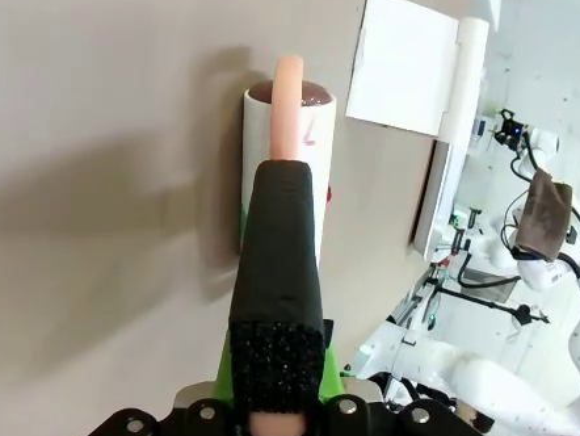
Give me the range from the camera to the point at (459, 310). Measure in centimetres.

363.1 cm

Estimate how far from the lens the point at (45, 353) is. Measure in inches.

6.4 in

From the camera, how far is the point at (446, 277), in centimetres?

259.6 cm

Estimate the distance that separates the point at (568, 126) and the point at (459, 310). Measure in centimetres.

168.4 cm

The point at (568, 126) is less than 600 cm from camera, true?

yes

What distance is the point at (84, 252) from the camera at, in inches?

6.7 in

